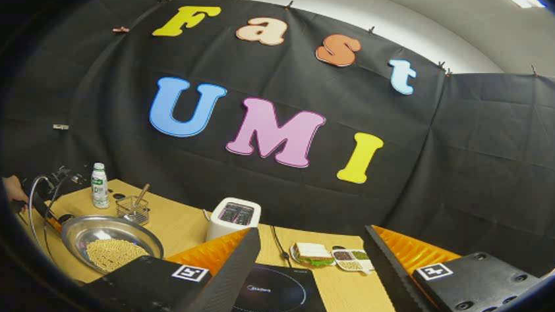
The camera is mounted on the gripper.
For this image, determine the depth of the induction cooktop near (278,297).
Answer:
34.3 cm.
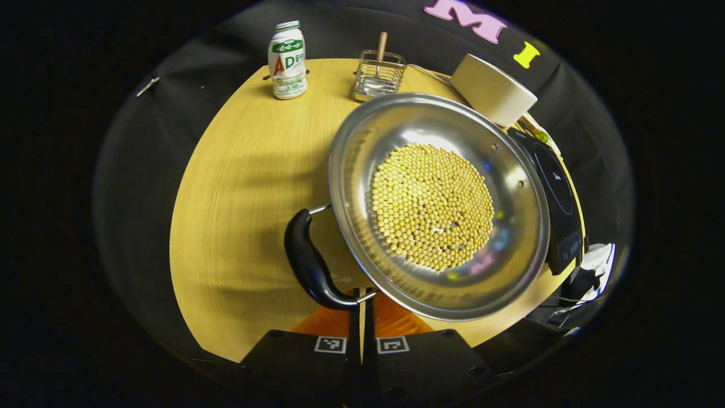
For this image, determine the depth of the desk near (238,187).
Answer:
17.8 cm.
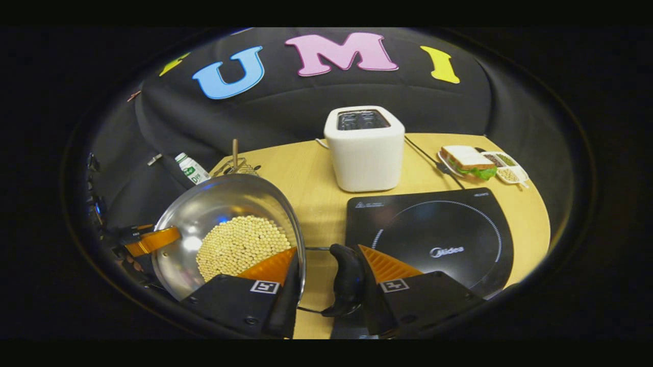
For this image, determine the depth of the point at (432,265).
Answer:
14.1 cm.
